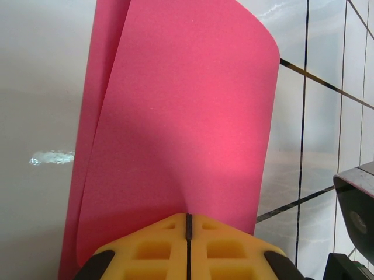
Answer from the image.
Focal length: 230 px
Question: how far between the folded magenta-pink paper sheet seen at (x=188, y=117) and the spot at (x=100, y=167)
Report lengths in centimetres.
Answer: approximately 4.0 cm

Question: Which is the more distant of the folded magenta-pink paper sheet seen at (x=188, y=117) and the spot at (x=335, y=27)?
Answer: the spot at (x=335, y=27)

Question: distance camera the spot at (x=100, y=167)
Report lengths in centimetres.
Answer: approximately 7.1 cm

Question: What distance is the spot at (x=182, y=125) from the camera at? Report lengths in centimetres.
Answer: approximately 9.2 cm

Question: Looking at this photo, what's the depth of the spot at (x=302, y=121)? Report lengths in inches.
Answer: approximately 7.0 in

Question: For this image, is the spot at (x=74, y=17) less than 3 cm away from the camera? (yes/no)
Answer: no

